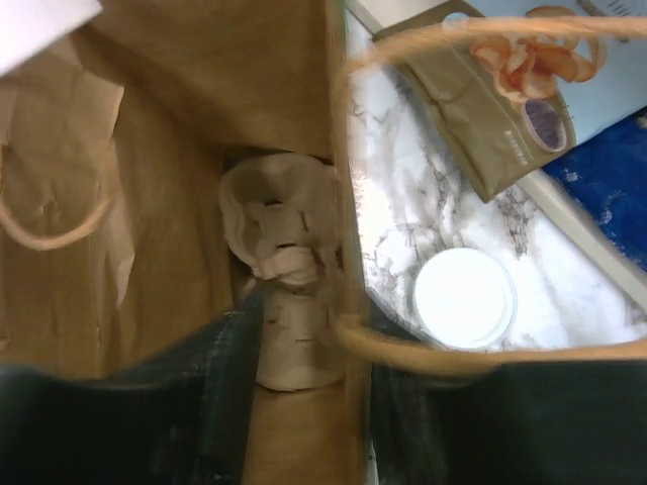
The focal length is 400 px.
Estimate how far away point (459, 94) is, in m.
0.353
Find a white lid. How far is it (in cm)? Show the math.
Pixel: (463, 292)
Edges: (413, 299), (515, 299)
Size in the image = 515 - 413 = 102 px
Real size ~ 9.2 cm
Depth = focal length * real size / size in the image = 400 * 9.2 / 102 = 36.1 cm
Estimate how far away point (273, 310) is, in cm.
34.1
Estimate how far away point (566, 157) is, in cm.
35.7
